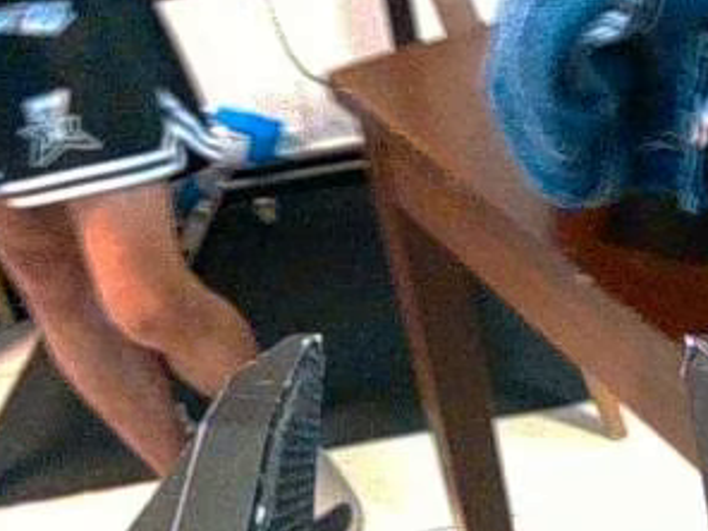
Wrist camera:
**Question:** I need to know if the spot at pixel (89, 194) is closer than 0.7 metres to the camera. Yes or no?
**Answer:** no

**Question:** Please report the distance between the lens and the spot at pixel (565, 226).
**Answer:** Depth: 0.351 metres.

**Question:** What depth would a depth sensor at the camera report for the spot at pixel (572, 295)?
**Answer:** The camera is 0.342 metres from the spot at pixel (572, 295).

**Question:** Tell me the distance from the camera to the spot at pixel (72, 20).
**Answer:** Estimated at 0.908 metres.

**Question:** So how far away from us is the spot at pixel (338, 94) in this picture?
**Answer:** About 0.588 metres from the camera.

**Question:** Compute the depth of the spot at pixel (180, 297) in camera coordinates.
**Answer:** It's about 0.995 metres away.

